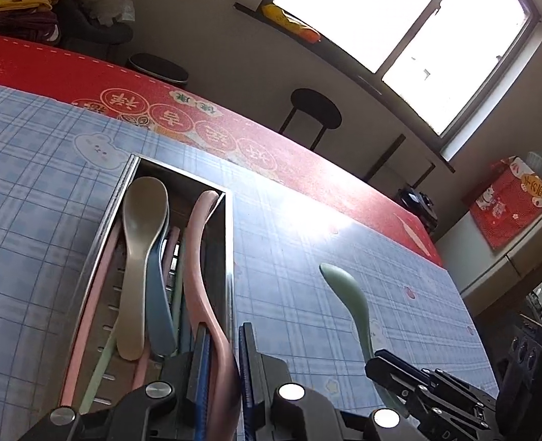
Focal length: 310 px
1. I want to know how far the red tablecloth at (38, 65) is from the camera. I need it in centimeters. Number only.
32.9
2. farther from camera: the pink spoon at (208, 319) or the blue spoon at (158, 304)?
blue spoon
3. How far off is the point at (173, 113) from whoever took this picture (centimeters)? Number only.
43.5
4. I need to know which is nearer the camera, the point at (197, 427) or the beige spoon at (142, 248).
point at (197, 427)
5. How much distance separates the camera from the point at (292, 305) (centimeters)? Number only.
28.7
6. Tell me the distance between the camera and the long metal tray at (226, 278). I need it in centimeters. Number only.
20.5
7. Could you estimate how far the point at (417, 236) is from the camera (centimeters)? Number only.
74.5
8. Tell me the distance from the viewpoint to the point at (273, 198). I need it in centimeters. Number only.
41.2
